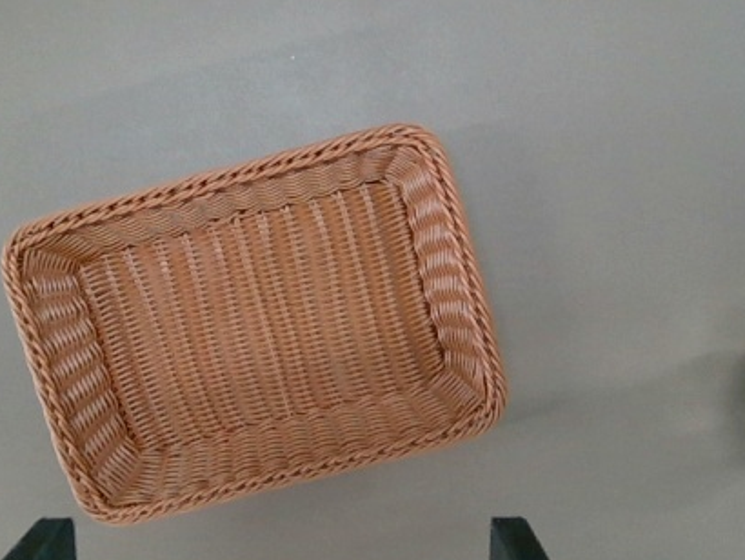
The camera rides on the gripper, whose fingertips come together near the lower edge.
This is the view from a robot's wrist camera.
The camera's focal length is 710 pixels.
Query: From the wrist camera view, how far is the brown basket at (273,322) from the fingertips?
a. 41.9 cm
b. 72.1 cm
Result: a.
